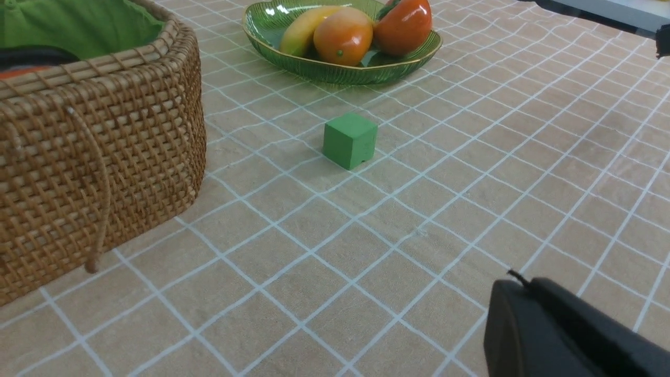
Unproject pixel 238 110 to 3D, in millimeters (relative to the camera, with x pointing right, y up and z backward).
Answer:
(-105, 87, -495)

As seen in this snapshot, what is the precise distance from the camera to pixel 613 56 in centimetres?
76.0

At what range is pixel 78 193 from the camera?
282mm

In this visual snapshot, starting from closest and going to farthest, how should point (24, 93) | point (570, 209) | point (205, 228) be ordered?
point (24, 93)
point (205, 228)
point (570, 209)

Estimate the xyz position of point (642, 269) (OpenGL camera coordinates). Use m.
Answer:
(0.235, -0.059, -0.367)

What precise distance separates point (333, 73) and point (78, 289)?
34.3cm

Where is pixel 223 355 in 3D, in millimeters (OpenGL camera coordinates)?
(-65, -91, -267)

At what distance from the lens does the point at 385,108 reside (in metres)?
0.54

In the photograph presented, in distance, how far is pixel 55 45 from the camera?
14.66 inches

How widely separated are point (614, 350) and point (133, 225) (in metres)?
0.31

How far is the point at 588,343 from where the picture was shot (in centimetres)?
8.7

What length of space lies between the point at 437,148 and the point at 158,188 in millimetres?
278

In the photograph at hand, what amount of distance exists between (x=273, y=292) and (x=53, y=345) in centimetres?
12.4

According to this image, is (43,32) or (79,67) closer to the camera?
(79,67)

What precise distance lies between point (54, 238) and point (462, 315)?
0.848 ft

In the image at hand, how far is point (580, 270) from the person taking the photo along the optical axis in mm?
361

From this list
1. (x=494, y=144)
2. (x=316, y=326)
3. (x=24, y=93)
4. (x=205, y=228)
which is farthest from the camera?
(x=494, y=144)

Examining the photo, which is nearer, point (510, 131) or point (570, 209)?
point (570, 209)

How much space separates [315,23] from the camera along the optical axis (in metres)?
0.58

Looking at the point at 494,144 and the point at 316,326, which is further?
the point at 494,144

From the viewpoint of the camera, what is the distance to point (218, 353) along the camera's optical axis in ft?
0.88

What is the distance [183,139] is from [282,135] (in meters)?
0.15

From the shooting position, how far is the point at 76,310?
27.8cm
